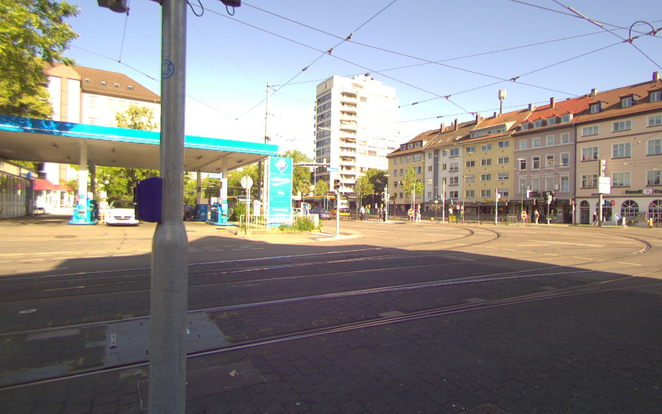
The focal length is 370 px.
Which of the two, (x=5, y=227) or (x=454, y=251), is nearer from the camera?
(x=454, y=251)

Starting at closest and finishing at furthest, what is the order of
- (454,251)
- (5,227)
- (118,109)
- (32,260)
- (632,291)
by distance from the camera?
(632,291), (32,260), (454,251), (5,227), (118,109)

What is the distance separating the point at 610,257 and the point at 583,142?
5297 centimetres

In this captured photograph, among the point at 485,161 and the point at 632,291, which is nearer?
the point at 632,291

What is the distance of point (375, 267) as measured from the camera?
816cm

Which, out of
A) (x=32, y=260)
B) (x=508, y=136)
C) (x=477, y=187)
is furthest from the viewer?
(x=477, y=187)

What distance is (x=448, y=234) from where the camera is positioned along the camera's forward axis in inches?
723

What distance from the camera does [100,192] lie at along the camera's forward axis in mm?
54463

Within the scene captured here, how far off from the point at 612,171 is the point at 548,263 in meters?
53.7

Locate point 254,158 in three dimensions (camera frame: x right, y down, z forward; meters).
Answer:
(-5.70, -3.46, 27.25)

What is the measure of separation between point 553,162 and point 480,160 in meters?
14.8

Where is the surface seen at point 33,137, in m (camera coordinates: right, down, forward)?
(-16.44, -3.70, 20.26)

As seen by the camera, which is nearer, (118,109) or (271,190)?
(271,190)

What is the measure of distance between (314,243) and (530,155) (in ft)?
192

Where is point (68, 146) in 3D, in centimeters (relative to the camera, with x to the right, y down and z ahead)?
(-1674, -373, 2338)

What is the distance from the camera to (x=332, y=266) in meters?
8.19

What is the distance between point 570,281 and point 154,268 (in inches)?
326

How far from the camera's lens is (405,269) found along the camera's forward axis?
7.88 m

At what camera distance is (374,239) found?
1566 centimetres

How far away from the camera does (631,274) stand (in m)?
7.85

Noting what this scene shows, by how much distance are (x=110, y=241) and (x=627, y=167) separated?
59.9 m

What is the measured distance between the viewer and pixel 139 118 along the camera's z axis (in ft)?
165

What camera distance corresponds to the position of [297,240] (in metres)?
15.0
